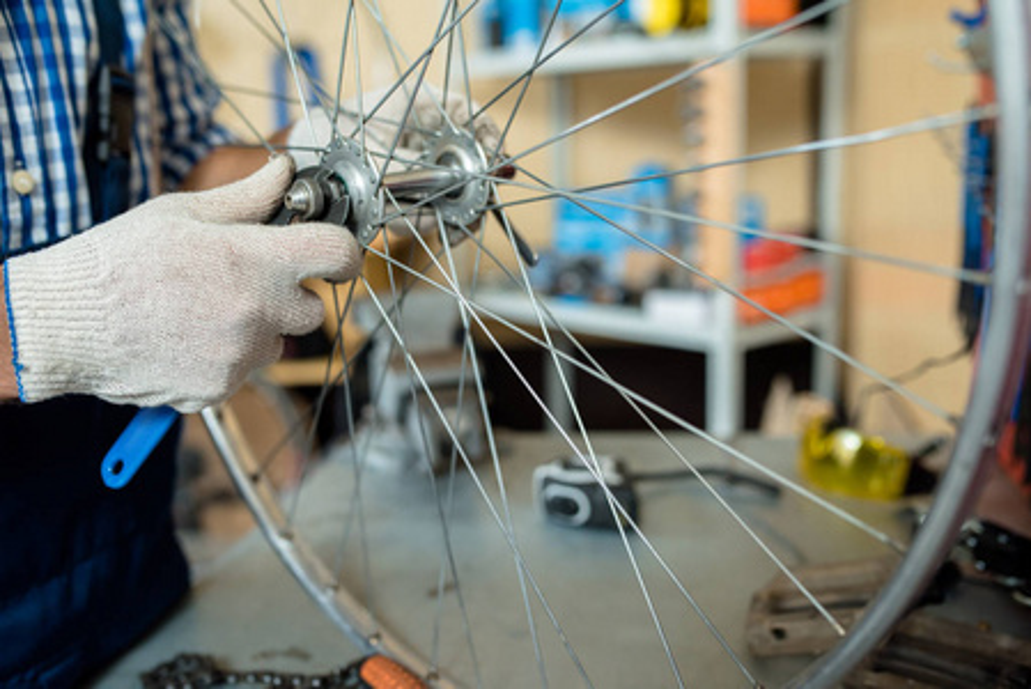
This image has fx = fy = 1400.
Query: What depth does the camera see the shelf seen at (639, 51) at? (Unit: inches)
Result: 114 inches
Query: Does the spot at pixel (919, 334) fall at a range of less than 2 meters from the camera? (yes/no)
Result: no
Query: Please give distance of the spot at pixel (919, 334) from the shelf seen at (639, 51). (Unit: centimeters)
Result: 82 centimeters
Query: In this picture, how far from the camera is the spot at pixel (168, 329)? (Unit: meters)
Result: 1.34 meters
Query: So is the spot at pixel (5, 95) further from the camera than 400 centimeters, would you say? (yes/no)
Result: no
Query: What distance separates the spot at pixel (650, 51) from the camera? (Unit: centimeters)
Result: 286 centimeters
